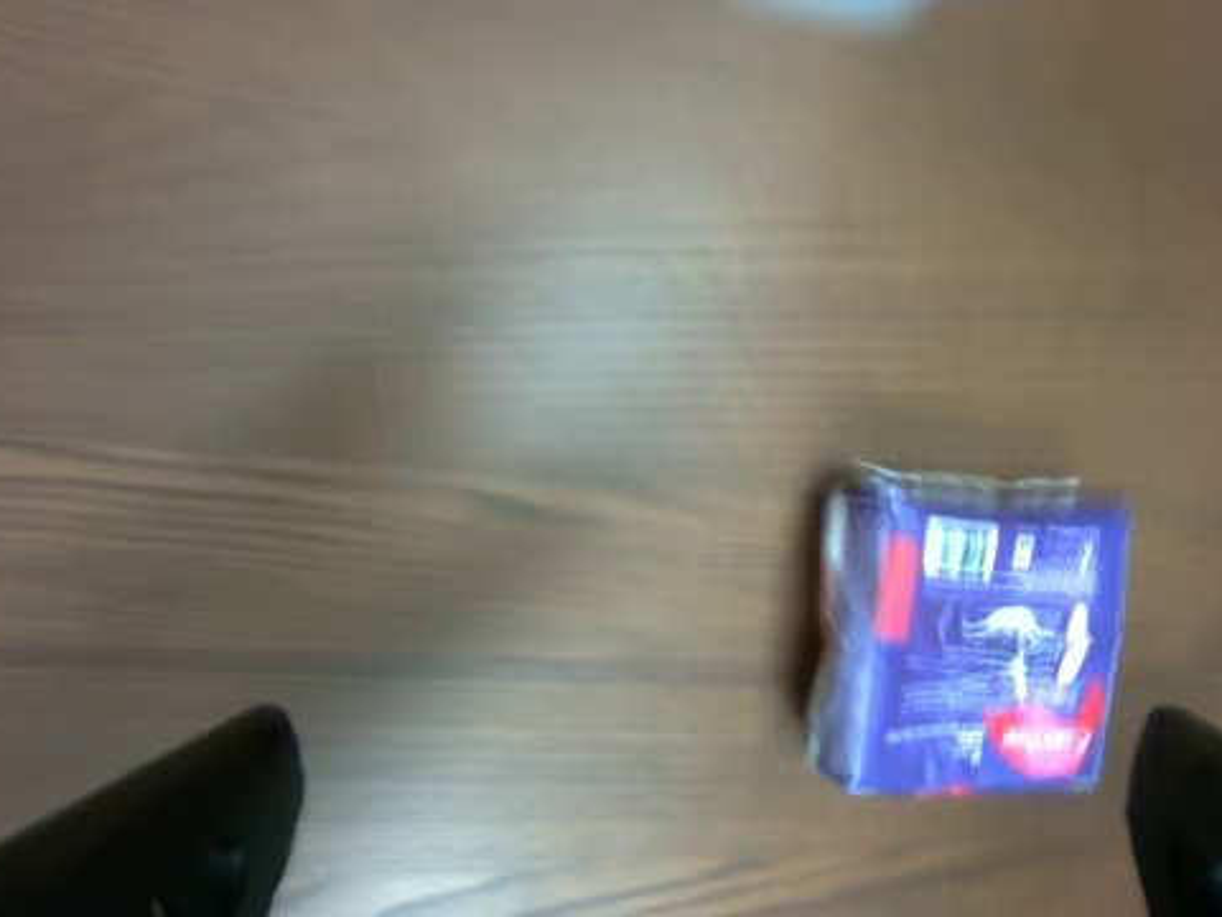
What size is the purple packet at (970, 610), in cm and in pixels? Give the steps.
Real size: about 14.1 cm
Edge pixels: (958, 792), (979, 477)
Size in pixels = sqrt((979 - 958)^2 + (792 - 477)^2) = 316 px
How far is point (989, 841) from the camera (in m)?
0.410
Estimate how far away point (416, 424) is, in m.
0.319
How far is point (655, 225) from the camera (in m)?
0.338
